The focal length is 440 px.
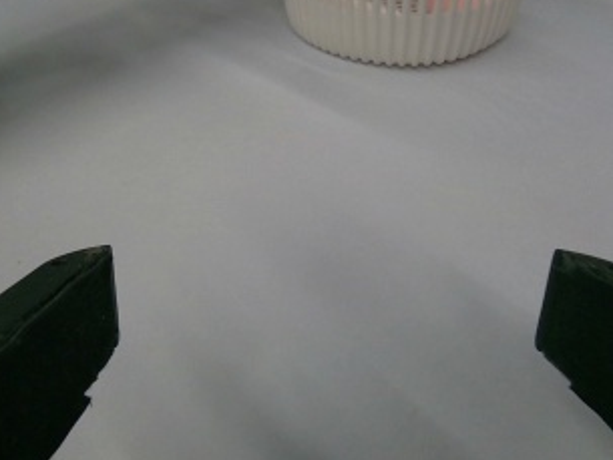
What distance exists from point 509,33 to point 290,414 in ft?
0.840

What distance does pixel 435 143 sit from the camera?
206 mm

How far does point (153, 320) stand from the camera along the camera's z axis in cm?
15.6

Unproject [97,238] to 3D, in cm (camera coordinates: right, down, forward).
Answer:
(-9.1, 0.4, 18.6)

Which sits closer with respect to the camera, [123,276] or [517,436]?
[517,436]

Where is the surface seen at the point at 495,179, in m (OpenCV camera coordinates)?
(0.079, -0.021, 0.186)

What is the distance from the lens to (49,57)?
1.033ft

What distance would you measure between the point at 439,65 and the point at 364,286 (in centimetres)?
15.7

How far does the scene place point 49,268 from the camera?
0.078 m

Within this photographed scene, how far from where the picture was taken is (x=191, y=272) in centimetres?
16.9

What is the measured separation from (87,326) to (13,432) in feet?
0.072

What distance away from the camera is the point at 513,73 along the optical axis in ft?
0.785

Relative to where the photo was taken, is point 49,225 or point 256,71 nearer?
point 49,225

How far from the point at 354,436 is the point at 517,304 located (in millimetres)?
69

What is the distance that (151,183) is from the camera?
20.6cm

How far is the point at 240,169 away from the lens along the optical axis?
8.13 inches

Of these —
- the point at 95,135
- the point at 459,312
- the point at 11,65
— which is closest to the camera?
the point at 459,312

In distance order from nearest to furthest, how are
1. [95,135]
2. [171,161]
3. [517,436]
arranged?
[517,436] < [171,161] < [95,135]

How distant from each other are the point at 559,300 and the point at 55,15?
446 millimetres

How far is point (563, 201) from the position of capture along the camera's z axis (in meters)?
0.175

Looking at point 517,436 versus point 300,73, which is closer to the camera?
point 517,436

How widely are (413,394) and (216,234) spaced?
3.83 inches

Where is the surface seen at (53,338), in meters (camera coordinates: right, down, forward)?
(-0.041, 0.017, 0.068)
